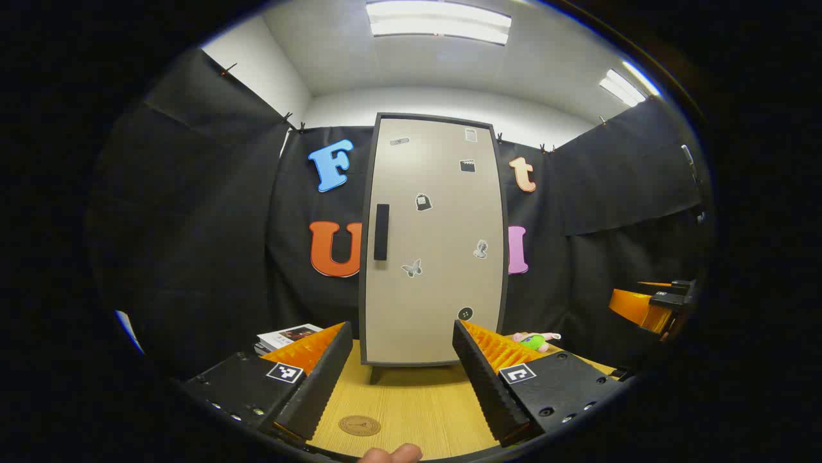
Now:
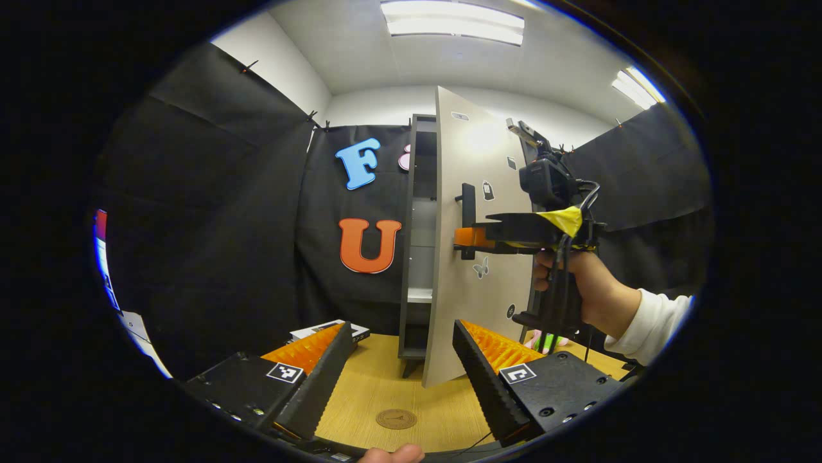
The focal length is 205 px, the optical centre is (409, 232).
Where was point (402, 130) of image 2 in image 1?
[373, 131]
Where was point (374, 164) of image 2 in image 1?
[346, 166]
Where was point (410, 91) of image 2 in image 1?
[389, 92]
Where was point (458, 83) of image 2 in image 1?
[437, 84]
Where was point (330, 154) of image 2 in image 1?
[303, 156]
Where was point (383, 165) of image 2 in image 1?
[355, 166]
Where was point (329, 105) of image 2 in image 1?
[309, 107]
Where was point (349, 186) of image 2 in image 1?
[321, 188]
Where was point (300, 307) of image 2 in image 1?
[273, 311]
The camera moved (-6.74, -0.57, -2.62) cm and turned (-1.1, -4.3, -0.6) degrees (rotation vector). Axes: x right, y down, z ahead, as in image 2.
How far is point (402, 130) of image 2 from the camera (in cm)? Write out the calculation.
In image 1: (373, 131)
Lens distortion: too large to triangulate
Depth ≈ 110.7 cm
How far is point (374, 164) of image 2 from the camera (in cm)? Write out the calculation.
In image 1: (346, 166)
Lens distortion: too large to triangulate
Depth ≈ 105.2 cm
